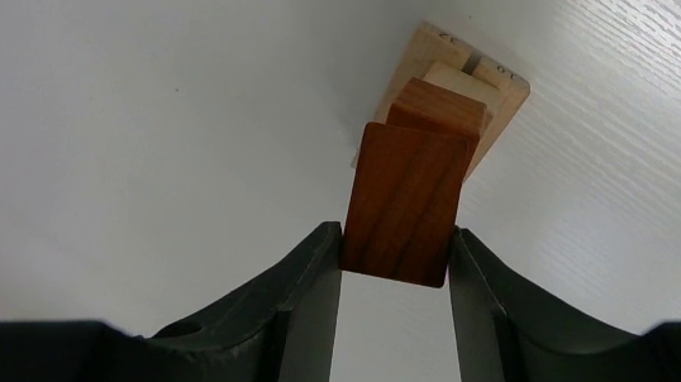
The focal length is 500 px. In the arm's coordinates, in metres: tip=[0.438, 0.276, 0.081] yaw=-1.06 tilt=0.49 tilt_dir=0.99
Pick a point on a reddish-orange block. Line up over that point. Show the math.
Reddish-orange block: at (406, 201)
Going straight down, the gripper lands at: (391, 235)
Gap right in the picture ≈ 0.006 m
Gap up in the picture ≈ 0.015 m
Picture right, in the arm's axes = (cos(yaw), sin(yaw)) = (cos(-1.06), sin(-1.06)) = (0.489, -0.872)
Picture up, in the arm's axes = (-sin(yaw), cos(yaw)) = (0.872, 0.489)
Move = gap right × picture right + gap up × picture up = 0.006 × (0.489, -0.872) + 0.015 × (0.872, 0.489) = (0.016, 0.002) m
Target = tip + move = (0.438, 0.276) + (0.016, 0.002) = (0.454, 0.278) m
Distance to move = √(0.016² + 0.002²) = 0.016 m
Lined up before the move (within 0.02 m)? 0.016 < 0.02, so yes
